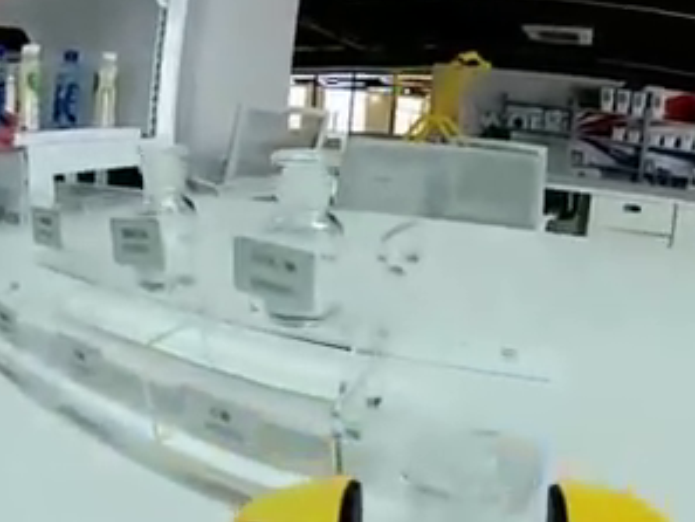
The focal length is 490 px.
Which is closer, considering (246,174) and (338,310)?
(338,310)

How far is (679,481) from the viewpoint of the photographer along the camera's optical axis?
0.205m

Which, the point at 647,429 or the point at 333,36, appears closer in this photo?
the point at 647,429

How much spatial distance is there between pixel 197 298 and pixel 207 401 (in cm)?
6.8

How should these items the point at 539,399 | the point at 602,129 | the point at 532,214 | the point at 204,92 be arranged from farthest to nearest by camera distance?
the point at 602,129 > the point at 204,92 > the point at 532,214 > the point at 539,399

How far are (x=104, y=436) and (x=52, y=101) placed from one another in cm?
117.2

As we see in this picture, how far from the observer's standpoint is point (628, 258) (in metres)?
0.723

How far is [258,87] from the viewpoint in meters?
3.275

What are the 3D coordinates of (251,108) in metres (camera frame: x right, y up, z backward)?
(-0.402, 0.596, -1.894)

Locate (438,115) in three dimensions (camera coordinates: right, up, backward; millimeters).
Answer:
(447, 739, -2404)

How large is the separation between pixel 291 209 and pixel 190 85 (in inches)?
113.10

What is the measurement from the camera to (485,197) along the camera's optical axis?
1023mm

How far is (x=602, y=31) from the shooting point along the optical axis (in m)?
4.529

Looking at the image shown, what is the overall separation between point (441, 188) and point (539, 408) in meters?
0.820

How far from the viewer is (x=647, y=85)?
4.670m

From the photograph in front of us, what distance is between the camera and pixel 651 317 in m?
0.457

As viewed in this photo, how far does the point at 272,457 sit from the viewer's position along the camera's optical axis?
0.223 m

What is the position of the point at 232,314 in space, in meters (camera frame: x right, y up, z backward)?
(-0.064, -0.029, -0.266)

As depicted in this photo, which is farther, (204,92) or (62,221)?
(204,92)

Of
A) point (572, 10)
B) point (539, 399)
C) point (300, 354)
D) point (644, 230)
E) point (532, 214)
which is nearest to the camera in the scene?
point (300, 354)

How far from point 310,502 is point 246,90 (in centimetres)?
336.7

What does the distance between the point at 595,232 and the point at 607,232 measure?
0.055 m

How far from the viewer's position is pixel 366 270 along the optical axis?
0.821 feet
